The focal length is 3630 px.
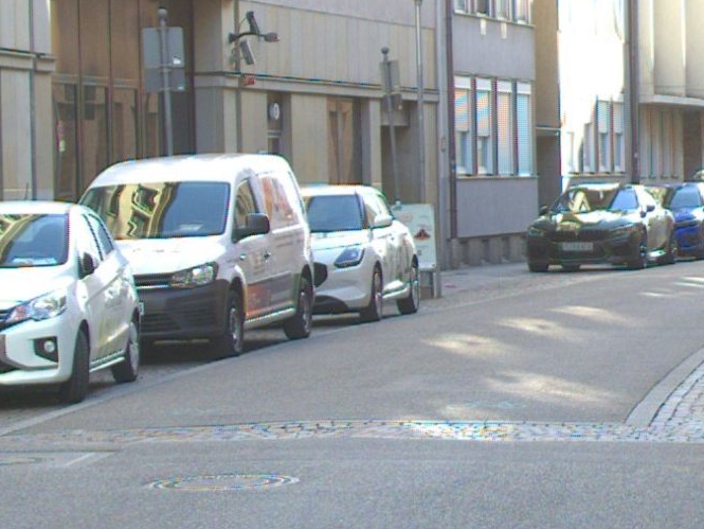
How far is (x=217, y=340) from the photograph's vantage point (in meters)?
32.3

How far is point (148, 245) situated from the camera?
95.7ft

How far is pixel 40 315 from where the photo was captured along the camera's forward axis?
26.2m

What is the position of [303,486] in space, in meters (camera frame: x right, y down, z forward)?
(-0.24, 1.10, 18.26)

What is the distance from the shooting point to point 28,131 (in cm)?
3823

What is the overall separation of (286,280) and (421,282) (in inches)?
270

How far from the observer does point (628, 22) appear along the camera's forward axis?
71.3 meters

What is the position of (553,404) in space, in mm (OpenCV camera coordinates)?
(1359, 938, 24488)

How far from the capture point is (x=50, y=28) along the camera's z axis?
3874 centimetres

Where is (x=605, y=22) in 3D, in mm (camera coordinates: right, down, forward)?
(4842, -4596, 69343)

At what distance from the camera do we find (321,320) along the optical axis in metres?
35.1

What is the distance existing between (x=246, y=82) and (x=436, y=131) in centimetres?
1056

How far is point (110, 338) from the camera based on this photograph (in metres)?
26.7

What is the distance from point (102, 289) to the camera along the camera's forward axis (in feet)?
87.5

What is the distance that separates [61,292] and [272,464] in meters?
7.24
